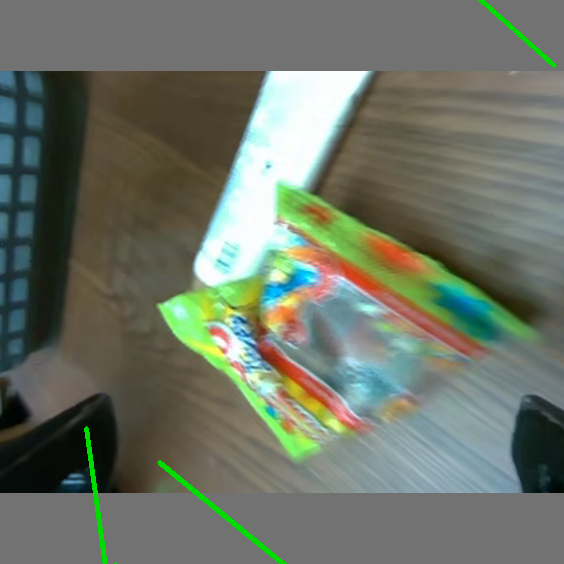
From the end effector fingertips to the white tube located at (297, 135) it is 19.7 cm.
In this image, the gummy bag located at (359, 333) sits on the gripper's right.
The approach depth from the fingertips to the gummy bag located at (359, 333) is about 11.7 cm.
